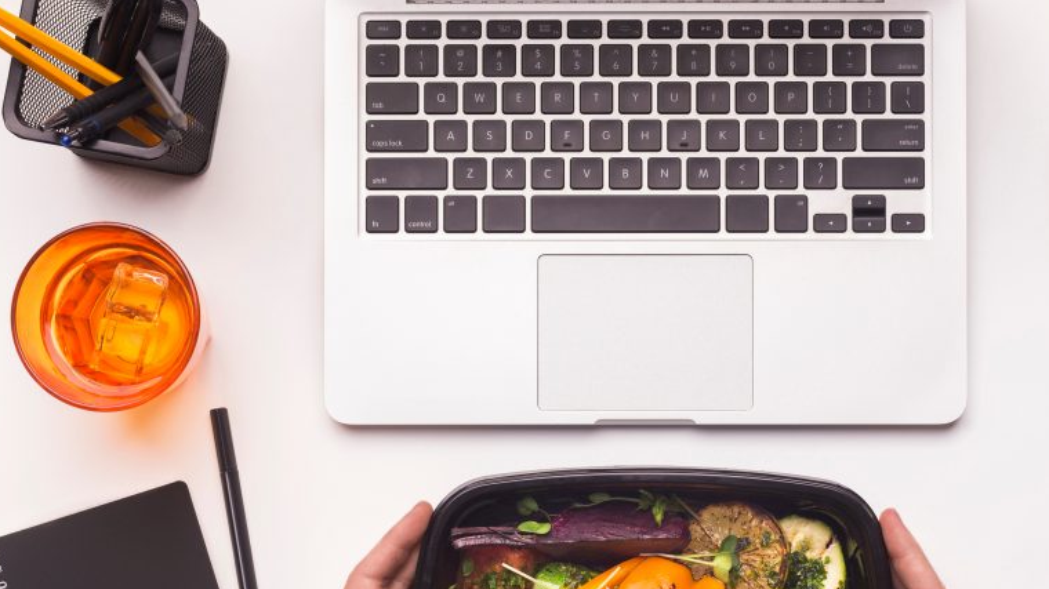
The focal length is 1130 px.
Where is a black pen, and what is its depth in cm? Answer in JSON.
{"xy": [244, 575], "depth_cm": 54.9}
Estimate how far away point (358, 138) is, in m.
0.523
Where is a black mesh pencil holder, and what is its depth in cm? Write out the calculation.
Position in the image: (77, 31)
Edges: (21, 14), (217, 119)
Size in pixels = sqrt((217 - 21)^2 + (119 - 14)^2) = 222 px
True size: about 10.1 cm
Distance from the camera = focal length * true size / size in pixels = 1130 * 10.1 / 222 = 51.4 cm
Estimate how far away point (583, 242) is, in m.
0.527
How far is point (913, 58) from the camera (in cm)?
52.6
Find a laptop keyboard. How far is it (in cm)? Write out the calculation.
Position in the image: (645, 124)
Edges: (365, 124), (925, 124)
Size in pixels = 925 - 365 = 560 px
True size: about 26.1 cm
Distance from the camera = focal length * true size / size in pixels = 1130 * 26.1 / 560 = 52.7 cm
